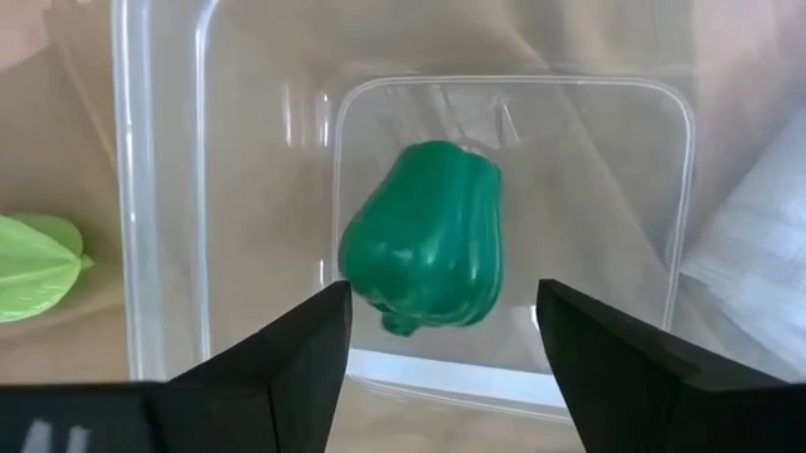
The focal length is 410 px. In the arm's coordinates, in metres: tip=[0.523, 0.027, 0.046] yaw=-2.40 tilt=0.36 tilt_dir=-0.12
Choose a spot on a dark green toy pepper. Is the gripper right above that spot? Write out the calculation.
Dark green toy pepper: at (426, 239)
Going straight down, the gripper lands at: (452, 293)
Error right in the picture ≈ -0.008 m
Error up in the picture ≈ 0.015 m
Picture right, in the arm's axes = (cos(yaw), sin(yaw)) = (cos(-2.40), sin(-2.40)) = (-0.737, -0.675)
Picture up, in the arm's axes = (-sin(yaw), cos(yaw)) = (0.675, -0.737)
Move = error right · picture right + error up · picture up = -0.008 · (-0.737, -0.675) + 0.015 · (0.675, -0.737) = (0.016, -0.006) m
New position = tip + move = (0.523, 0.027) + (0.016, -0.006) = (0.539, 0.021) m
Length of the move = √(0.016² + (-0.006)²) = 0.017 m
Lined up (within 0.02 m)? 0.017 < 0.02, so yes
